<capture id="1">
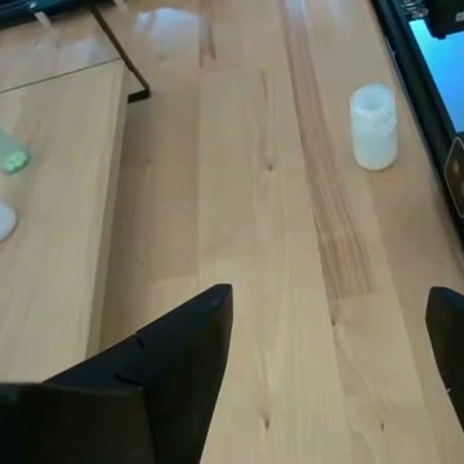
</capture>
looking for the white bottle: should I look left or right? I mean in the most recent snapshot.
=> right
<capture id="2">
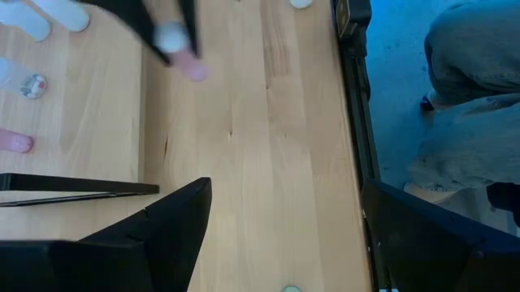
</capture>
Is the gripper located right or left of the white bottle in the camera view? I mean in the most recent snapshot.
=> right
